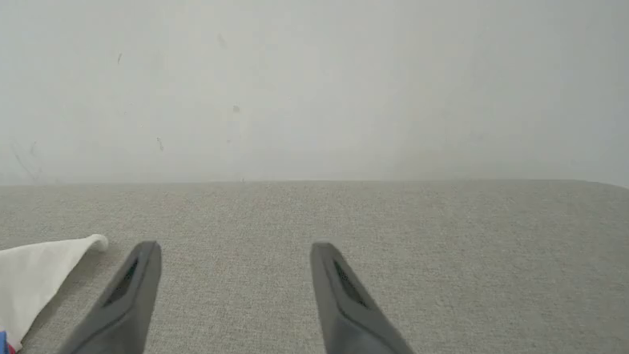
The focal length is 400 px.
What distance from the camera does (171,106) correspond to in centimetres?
53.1

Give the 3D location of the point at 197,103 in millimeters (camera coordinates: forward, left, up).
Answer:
(528, 160, 100)

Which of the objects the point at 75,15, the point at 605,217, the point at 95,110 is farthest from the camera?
the point at 95,110

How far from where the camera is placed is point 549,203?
393mm

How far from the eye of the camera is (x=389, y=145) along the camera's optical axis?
21.90 inches

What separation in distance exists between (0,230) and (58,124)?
0.884ft

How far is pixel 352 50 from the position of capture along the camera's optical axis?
1.627 feet

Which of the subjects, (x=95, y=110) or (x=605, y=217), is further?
(x=95, y=110)

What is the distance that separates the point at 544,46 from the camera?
19.46 inches

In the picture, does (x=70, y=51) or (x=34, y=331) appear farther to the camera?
(x=70, y=51)

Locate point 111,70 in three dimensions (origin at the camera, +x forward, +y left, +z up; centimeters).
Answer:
(50.5, 27.5, 14.6)

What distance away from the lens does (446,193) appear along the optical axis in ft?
1.328

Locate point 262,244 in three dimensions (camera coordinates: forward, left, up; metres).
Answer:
(0.313, 0.042, -0.055)

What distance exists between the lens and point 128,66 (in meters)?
0.502

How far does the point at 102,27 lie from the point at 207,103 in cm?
16.6

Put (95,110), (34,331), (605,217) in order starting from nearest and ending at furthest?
(34,331)
(605,217)
(95,110)

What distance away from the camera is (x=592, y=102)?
1.726 ft

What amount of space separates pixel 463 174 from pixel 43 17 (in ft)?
1.954

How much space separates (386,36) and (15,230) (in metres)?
0.450

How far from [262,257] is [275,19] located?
12.00 inches

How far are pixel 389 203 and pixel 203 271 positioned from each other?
0.613ft

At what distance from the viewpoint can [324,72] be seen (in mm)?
508

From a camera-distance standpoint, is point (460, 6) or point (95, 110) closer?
point (460, 6)
